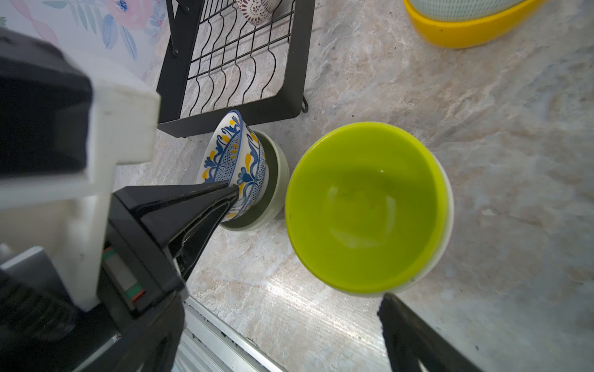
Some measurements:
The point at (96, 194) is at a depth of 7 cm.
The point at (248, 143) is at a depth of 19 cm.
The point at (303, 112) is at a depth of 30 cm.
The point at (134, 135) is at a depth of 8 cm.
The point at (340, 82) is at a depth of 27 cm.
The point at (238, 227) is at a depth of 23 cm.
